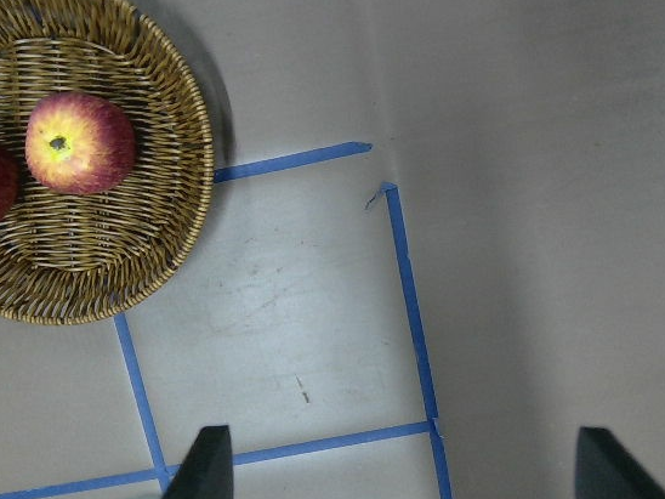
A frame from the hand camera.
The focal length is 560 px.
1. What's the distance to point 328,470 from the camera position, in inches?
That's 18.4 inches.
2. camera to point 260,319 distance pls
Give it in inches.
Roughly 17.8 inches from the viewpoint.
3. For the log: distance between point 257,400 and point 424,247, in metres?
Somewhere around 0.184 metres.
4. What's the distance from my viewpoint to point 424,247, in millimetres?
438 millimetres, roughly.
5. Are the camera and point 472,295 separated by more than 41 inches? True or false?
False
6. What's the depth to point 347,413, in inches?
It's 18.1 inches away.
